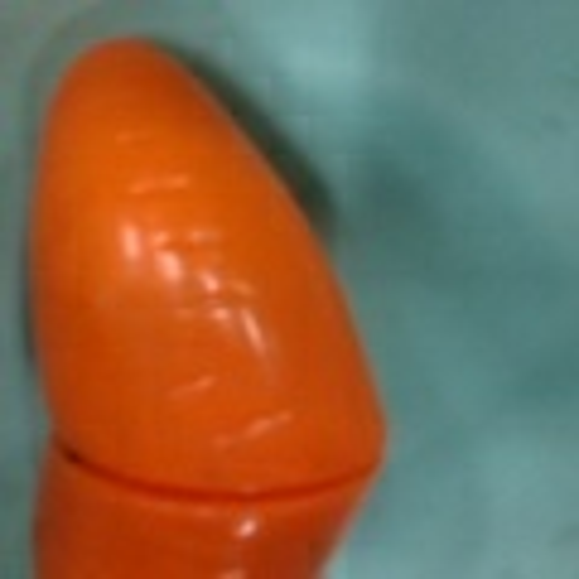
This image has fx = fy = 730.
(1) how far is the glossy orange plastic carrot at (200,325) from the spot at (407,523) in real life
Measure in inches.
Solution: I'd say 2.3 in.
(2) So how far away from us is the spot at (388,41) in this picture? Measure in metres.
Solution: It's roughly 0.085 m from the lens.
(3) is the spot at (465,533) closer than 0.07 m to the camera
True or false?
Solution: False
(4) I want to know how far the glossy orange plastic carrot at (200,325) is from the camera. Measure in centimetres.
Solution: 6.6 cm.
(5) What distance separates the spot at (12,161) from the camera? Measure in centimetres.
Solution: Maybe 8.4 cm.
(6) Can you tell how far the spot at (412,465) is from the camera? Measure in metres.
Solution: I'd say 0.106 m.
